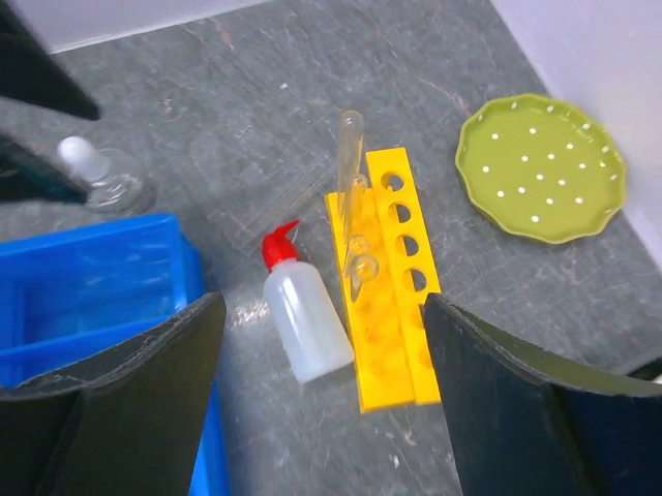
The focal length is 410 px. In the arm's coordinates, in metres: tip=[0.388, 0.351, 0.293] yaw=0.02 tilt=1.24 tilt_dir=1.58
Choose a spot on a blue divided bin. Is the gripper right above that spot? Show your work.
Blue divided bin: at (86, 288)
Spot straight below the gripper: (315, 365)
Error right in the image ~ -0.243 m
Error up in the image ~ 0.082 m
Image right, in the arm's axes = (cos(yaw), sin(yaw)) = (cos(0.02), sin(0.02)) = (1.000, 0.020)
Image up, in the arm's axes = (-sin(yaw), cos(yaw)) = (-0.020, 1.000)
Move = error right * image right + error up * image up = -0.243 * (1.000, 0.020) + 0.082 * (-0.020, 1.000) = (-0.245, 0.077) m
Target = tip + move = (0.388, 0.351) + (-0.245, 0.077) = (0.143, 0.428) m
Length of the move = sqrt((-0.245)**2 + 0.077**2) = 0.257 m
Lined up (within 0.02 m)? 0.257 >= 0.02, so no
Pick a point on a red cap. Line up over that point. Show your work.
Red cap: at (279, 248)
Spot straight below the gripper: (315, 365)
Error right in the image ~ -0.037 m
Error up in the image ~ 0.113 m
Image right, in the arm's axes = (cos(yaw), sin(yaw)) = (cos(0.02), sin(0.02)) = (1.000, 0.020)
Image up, in the arm's axes = (-sin(yaw), cos(yaw)) = (-0.020, 1.000)
Move = error right * image right + error up * image up = -0.037 * (1.000, 0.020) + 0.113 * (-0.020, 1.000) = (-0.039, 0.112) m
Target = tip + move = (0.388, 0.351) + (-0.039, 0.112) = (0.349, 0.463) m
Length of the move = sqrt((-0.039)**2 + 0.112**2) = 0.119 m
Lined up before moving (within 0.02 m)? 0.119 >= 0.02, so no
